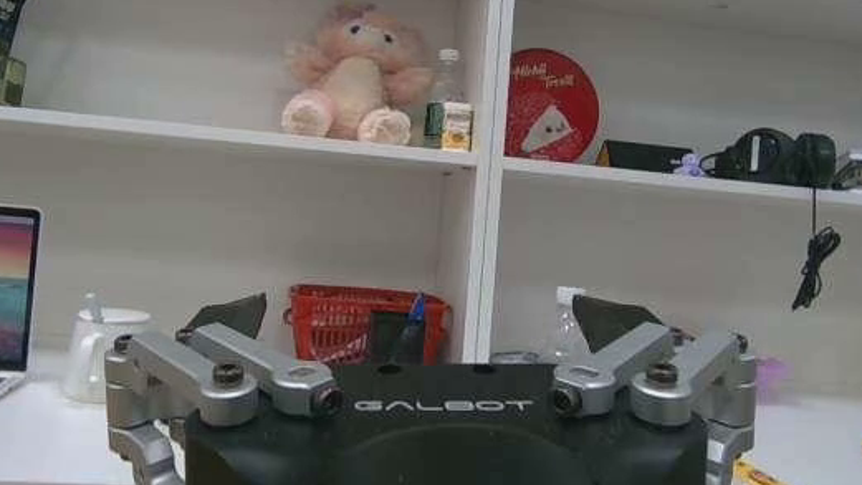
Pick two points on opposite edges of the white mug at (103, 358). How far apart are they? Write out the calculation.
Real size: about 10.4 cm
Opposite edges: (93, 400), (116, 309)
Size in the image = sqrt((116 - 93)^2 + (400 - 309)^2) = 94 px
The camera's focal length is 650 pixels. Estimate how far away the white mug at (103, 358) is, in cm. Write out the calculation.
Distance from the camera = focal length * real size / size in the image = 650 * 10.4 / 94 = 71.9 cm
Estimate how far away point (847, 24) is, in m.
1.180
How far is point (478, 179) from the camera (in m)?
0.941
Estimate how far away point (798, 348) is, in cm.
123.9
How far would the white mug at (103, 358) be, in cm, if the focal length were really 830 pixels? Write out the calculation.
Distance from the camera = focal length * real size / size in the image = 830 * 10.4 / 94 = 91.8 cm
